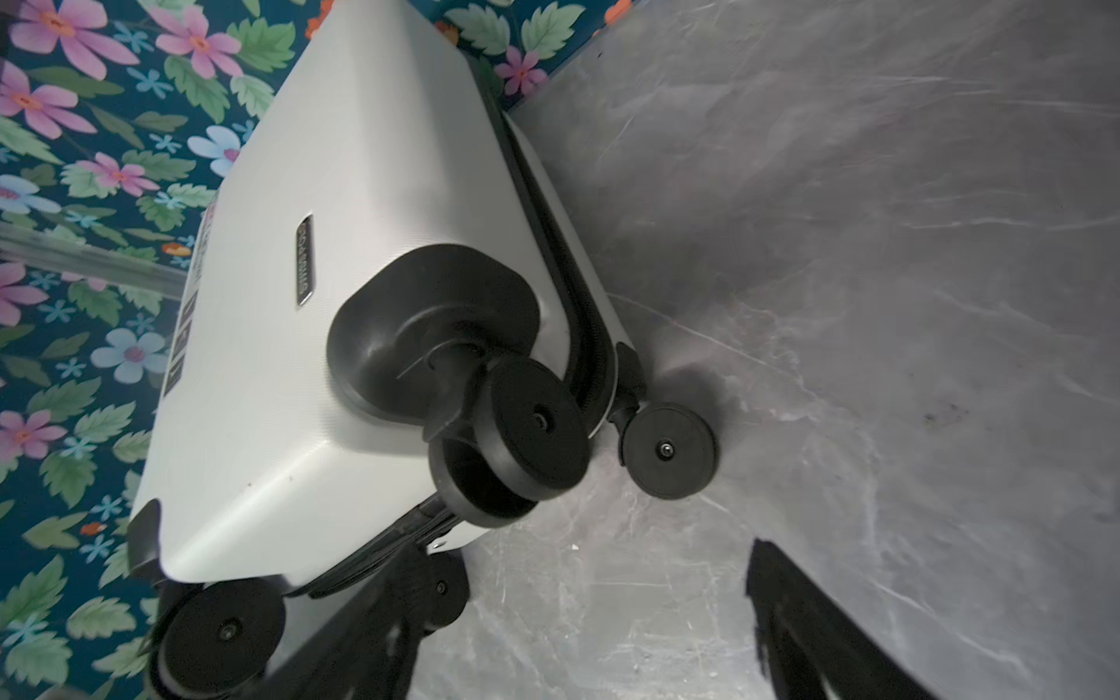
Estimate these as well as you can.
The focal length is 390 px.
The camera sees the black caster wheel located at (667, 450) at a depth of 10 inches.
